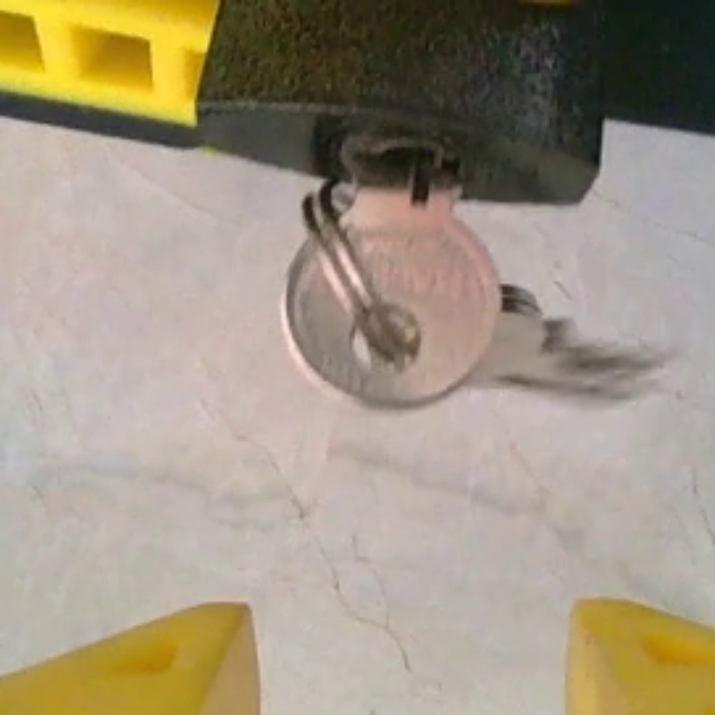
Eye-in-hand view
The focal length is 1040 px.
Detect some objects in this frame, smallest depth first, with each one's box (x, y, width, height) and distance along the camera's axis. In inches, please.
1. silver key: [284, 187, 215, 220]; 3.4 in
2. metal key ring: [302, 181, 119, 184]; 3.4 in

